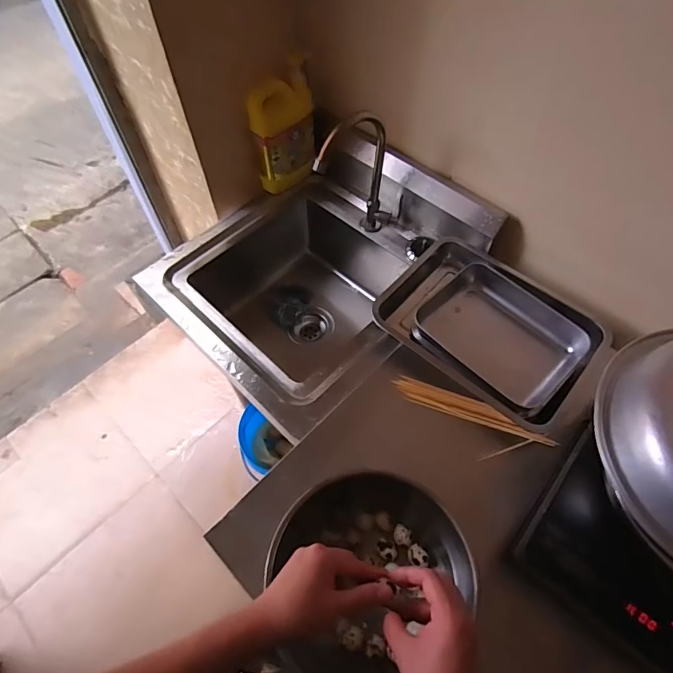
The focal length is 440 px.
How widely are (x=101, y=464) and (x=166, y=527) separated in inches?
13.79

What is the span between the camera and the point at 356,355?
0.806 metres

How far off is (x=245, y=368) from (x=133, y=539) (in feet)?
3.248

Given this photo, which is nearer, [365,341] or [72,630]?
[365,341]

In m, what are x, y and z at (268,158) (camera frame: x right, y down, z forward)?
(-0.147, -0.382, 0.946)

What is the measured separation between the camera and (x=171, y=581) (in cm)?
142.2

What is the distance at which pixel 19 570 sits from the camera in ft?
4.668

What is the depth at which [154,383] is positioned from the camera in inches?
67.49

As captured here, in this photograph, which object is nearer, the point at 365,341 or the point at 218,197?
the point at 365,341

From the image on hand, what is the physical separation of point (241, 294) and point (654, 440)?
838 millimetres

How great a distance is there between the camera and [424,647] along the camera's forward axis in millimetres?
398

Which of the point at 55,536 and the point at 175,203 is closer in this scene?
the point at 175,203

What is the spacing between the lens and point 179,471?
154.8 centimetres

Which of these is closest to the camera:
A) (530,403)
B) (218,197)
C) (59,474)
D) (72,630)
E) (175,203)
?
(530,403)

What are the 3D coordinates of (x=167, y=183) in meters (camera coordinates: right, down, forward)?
(-0.441, -0.398, 1.148)

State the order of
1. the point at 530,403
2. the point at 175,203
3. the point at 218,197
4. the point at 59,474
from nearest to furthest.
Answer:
the point at 530,403 < the point at 218,197 < the point at 175,203 < the point at 59,474

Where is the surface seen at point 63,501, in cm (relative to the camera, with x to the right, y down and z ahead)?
(-93.4, 56.2, 150.4)

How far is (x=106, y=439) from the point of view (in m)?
1.593

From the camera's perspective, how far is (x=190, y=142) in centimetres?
86.8

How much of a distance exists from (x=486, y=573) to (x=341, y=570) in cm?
35.1

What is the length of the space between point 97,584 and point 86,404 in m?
0.620

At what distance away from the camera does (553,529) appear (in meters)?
0.645

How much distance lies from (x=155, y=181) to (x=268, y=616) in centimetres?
110.6
